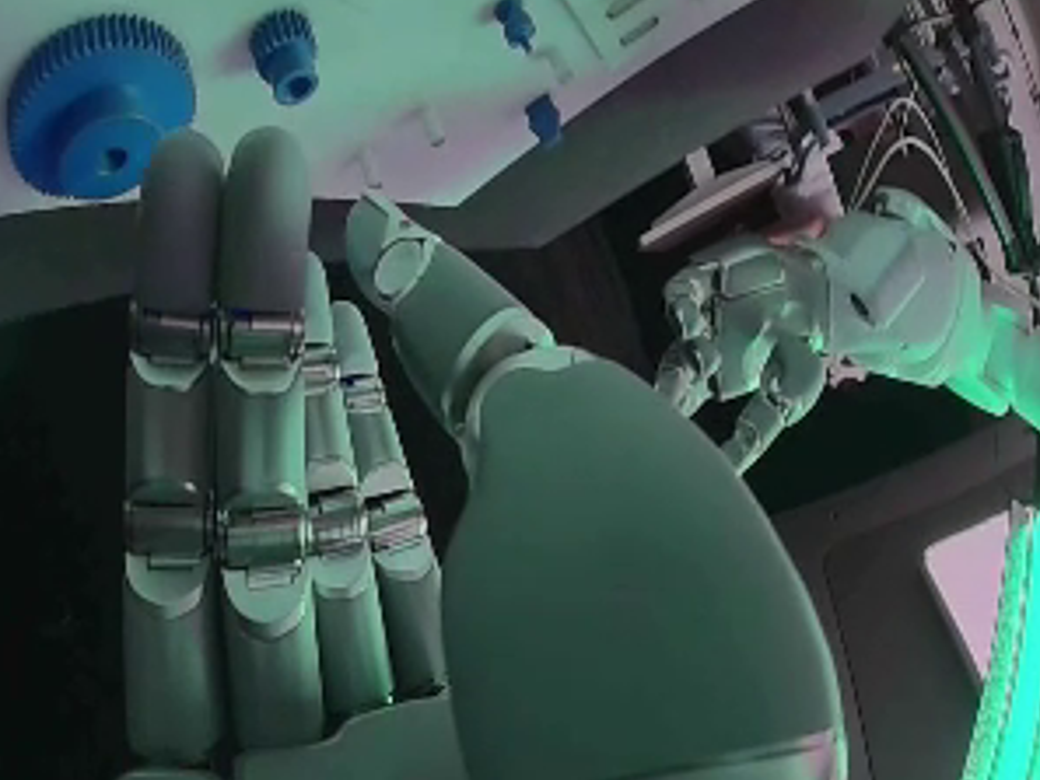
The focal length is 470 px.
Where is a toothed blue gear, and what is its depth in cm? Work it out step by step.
Position in the image: (285, 50)
Opposite edges: (283, 12), (283, 103)
Size in the image = 103 − 12 = 91 px
True size ≈ 2.6 cm
Depth = focal length × true size ÷ size in the image = 470 × 2.6 ÷ 91 = 13.4 cm
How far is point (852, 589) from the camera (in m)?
1.91
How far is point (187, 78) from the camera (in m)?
0.12
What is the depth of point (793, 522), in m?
2.58
